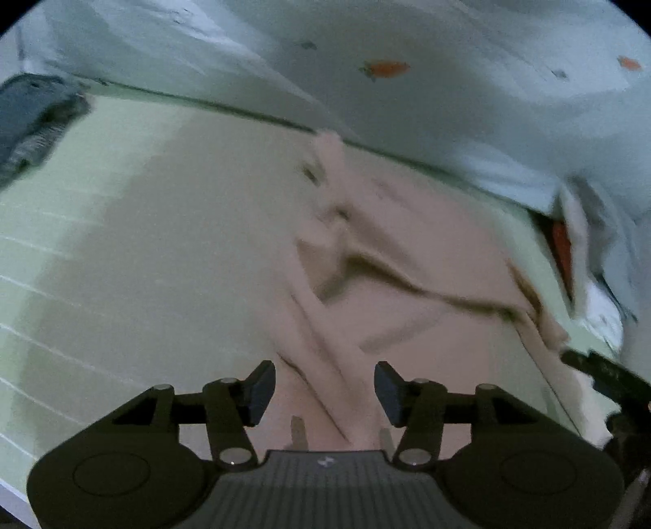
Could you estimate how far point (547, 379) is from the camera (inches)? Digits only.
12.8
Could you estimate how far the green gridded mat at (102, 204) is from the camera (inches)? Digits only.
10.1
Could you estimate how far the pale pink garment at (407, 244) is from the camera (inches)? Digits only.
13.9
